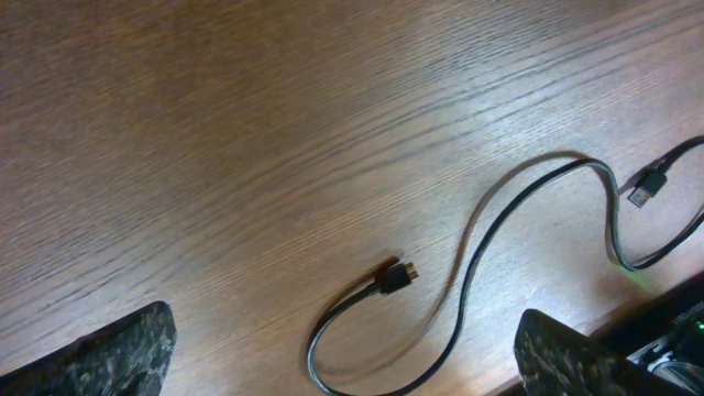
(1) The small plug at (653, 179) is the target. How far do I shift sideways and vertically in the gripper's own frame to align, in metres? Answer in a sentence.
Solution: It's 0.244 meters right and 0.040 meters down.
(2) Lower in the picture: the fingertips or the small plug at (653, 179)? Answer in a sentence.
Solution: The fingertips are lower in the picture.
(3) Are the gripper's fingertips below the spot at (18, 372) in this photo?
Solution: No.
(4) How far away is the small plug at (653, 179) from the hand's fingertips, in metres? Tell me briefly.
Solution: 0.314 meters in a straight line.
